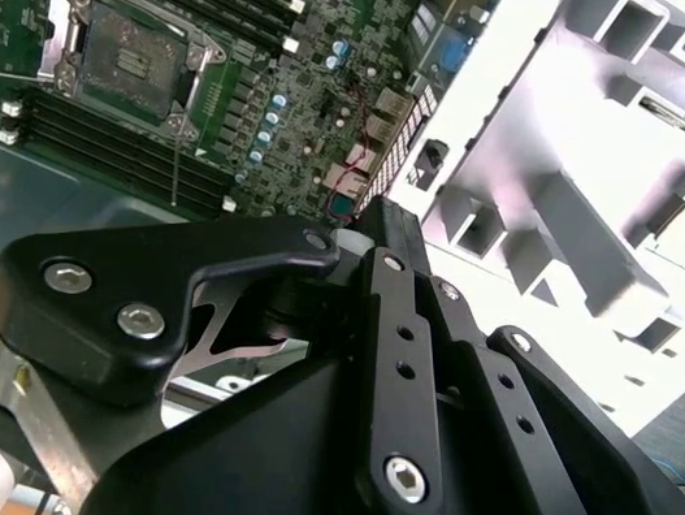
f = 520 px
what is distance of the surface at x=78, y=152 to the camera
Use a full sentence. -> Seen from the camera, the surface at x=78, y=152 lies at a depth of 35.3 centimeters.
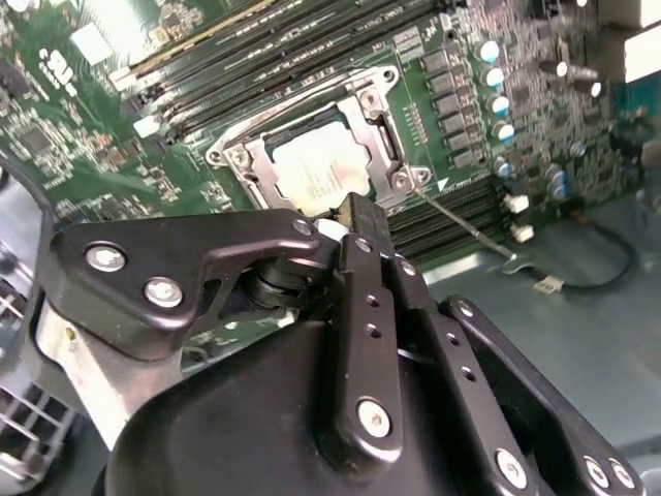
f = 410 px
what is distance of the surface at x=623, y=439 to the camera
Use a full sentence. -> Seen from the camera, the surface at x=623, y=439 lies at a depth of 14.9 centimeters.
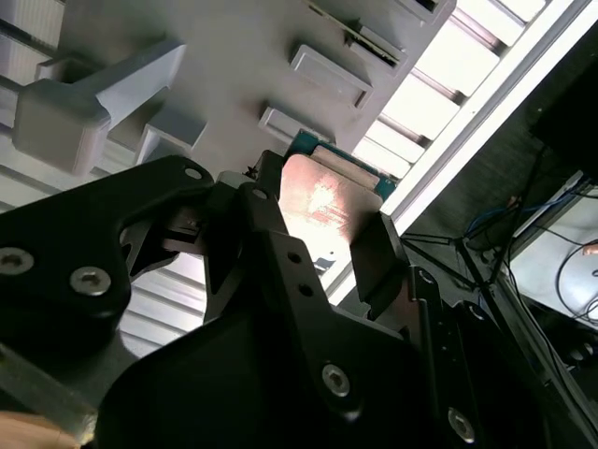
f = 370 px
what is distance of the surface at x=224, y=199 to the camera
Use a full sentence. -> Seen from the camera, the surface at x=224, y=199 lies at a depth of 11.0 centimeters.
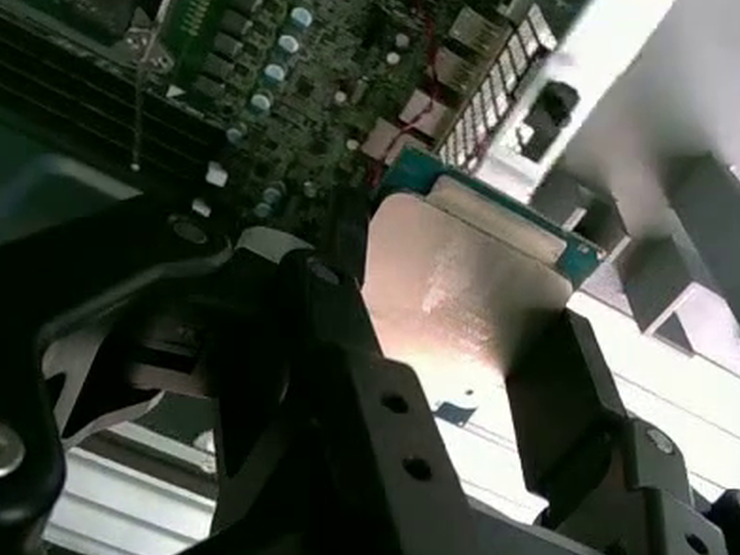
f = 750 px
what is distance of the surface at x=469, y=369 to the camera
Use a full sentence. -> Seen from the camera, the surface at x=469, y=369 lies at a depth of 15.5 centimeters.
